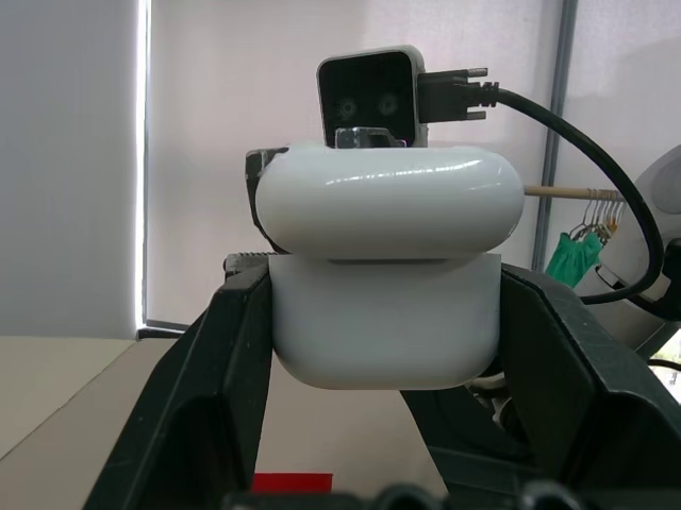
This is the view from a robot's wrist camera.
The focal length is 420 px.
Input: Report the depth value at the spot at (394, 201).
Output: Around 2.9 in.
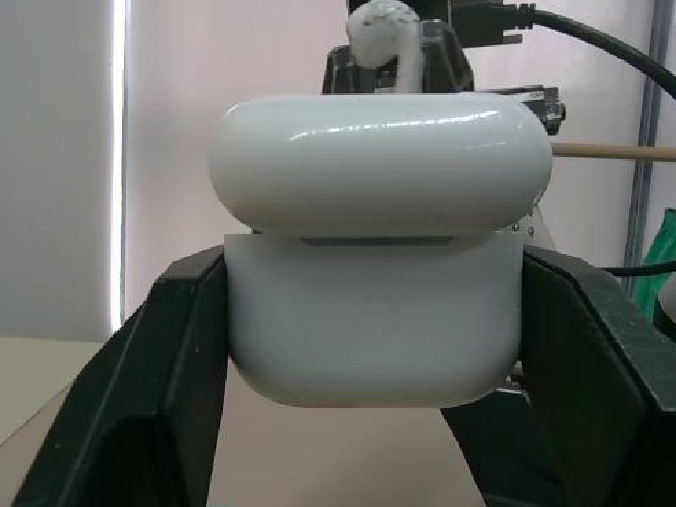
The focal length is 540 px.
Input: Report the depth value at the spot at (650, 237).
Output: Around 41.2 in.
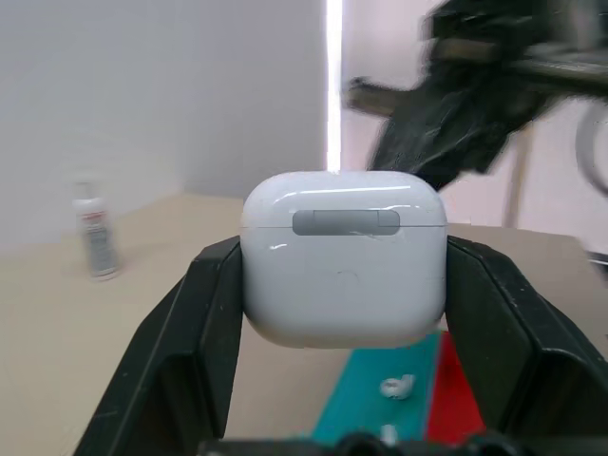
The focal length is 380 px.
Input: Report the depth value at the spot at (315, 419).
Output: Around 10.4 in.
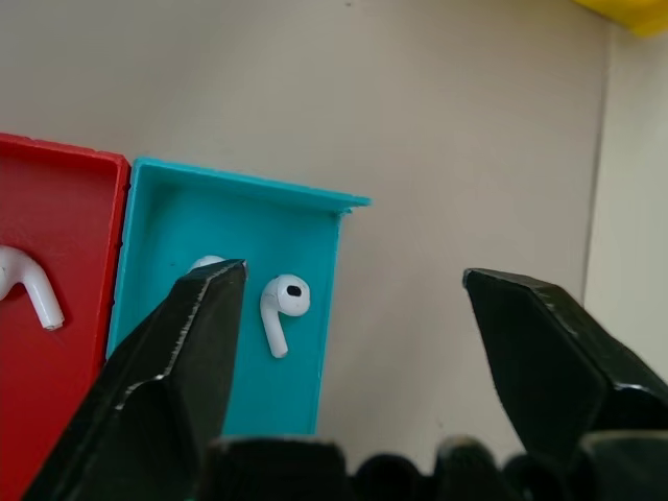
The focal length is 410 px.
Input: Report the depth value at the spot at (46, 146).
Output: Around 4.2 in.
